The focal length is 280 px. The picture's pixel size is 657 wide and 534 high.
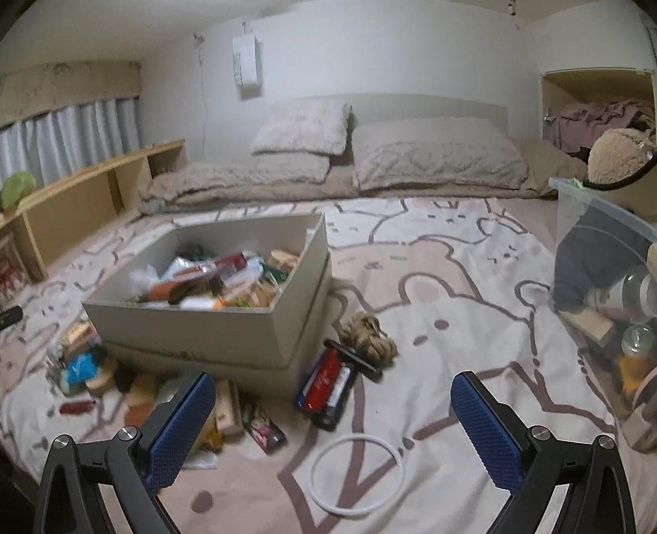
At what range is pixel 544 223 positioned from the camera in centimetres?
61.1

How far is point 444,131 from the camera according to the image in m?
0.95

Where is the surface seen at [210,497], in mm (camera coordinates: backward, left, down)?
(-163, 104, 195)

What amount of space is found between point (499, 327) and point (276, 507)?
336 mm

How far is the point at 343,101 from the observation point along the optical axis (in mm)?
1133

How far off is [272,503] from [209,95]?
1.64 m

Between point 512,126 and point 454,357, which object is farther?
point 512,126

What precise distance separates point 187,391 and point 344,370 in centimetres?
22.4

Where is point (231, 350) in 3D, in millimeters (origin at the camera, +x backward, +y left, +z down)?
(-248, 94, 79)

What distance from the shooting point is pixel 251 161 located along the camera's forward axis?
103.7 cm

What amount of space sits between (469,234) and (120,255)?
3.284ft

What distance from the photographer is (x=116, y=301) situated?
1.122 feet

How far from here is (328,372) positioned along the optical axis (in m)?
0.28

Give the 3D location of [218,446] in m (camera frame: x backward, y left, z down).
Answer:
(-0.211, 0.107, 0.167)

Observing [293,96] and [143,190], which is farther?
[293,96]

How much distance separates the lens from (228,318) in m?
0.23

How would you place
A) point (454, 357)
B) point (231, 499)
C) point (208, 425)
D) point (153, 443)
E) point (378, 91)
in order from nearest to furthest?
point (153, 443) → point (231, 499) → point (208, 425) → point (454, 357) → point (378, 91)

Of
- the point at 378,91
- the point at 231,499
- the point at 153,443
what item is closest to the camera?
the point at 153,443

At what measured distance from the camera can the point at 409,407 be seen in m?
0.24

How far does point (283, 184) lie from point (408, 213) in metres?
0.47

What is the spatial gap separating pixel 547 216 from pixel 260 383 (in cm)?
88.9

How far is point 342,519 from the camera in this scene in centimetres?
14.6
